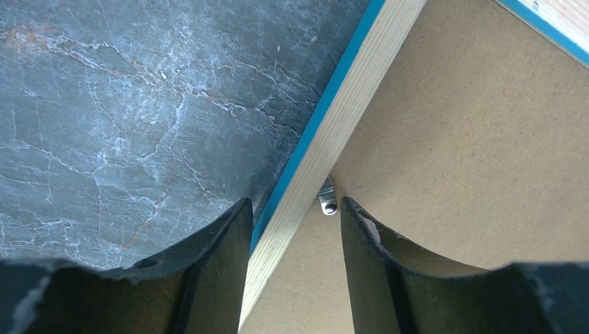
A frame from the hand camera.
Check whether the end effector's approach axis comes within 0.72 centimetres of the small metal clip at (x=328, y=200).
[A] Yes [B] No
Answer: [B]
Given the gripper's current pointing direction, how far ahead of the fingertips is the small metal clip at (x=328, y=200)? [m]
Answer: 0.006 metres
